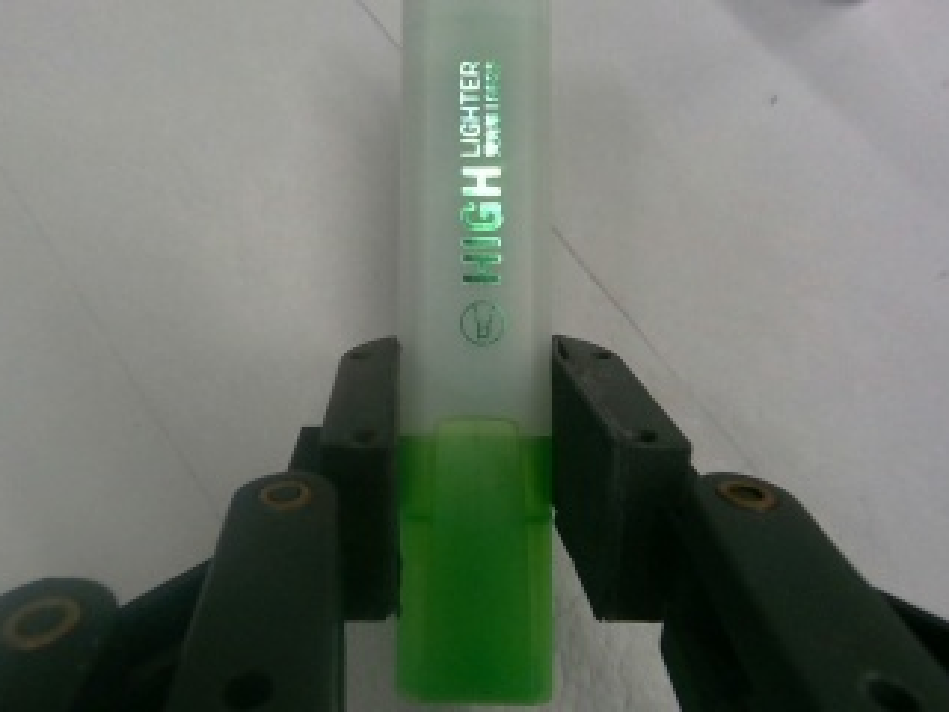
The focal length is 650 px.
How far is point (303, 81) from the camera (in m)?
0.15
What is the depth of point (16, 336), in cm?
13.6
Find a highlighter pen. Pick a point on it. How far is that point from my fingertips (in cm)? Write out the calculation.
Where the fingertips would meet: pixel (468, 393), depth ≈ 11.2 cm
Highlighter pen: pixel (475, 600), depth ≈ 7.9 cm
Forward = object depth − fingertip depth = 7.9 − 11.2 = -3.3 cm
Right of the fingertips ≈ -0.2 cm
Down from the fingertips ≈ 2.4 cm
Distance = √(forward² + right² + down²) = √((-3.3)² + (-0.2)² + 2.4²) = 4.1 cm
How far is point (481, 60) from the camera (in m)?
0.09
